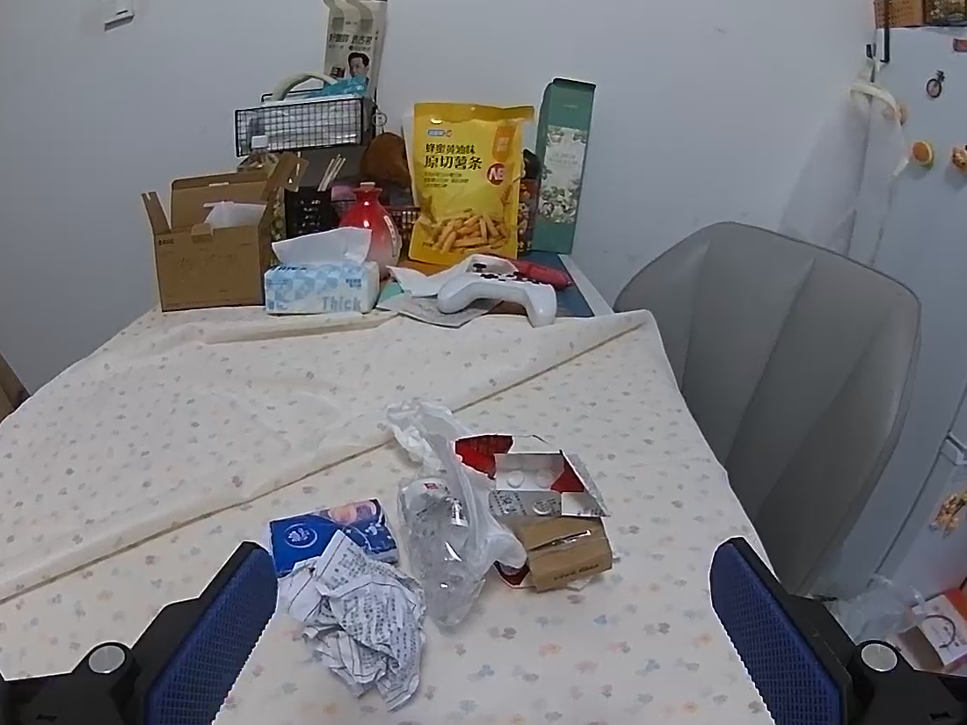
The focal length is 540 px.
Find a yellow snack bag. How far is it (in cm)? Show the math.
Position in the image: (468, 150)
Endpoints: (414, 182), (518, 187)
Span in pixels = √((518 - 414)² + (187 - 182)²) = 104 px
Physical span ≈ 18.0 cm
Depth = focal length · physical span / span in pixels = 540 · 18.0 / 104 = 93.5 cm
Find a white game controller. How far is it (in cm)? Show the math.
Position in the image: (535, 297)
Endpoints: (440, 288), (556, 306)
Span in pixels = √((556 - 440)² + (306 - 288)²) = 117 px
Physical span ≈ 15.3 cm
Depth = focal length · physical span / span in pixels = 540 · 15.3 / 117 = 70.6 cm
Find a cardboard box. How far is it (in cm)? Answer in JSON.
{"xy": [204, 265], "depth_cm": 65.5}
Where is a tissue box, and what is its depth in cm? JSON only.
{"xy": [296, 289], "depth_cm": 64.8}
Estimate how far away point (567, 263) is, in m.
1.019
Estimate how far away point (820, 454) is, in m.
0.575
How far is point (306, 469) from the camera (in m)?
0.385
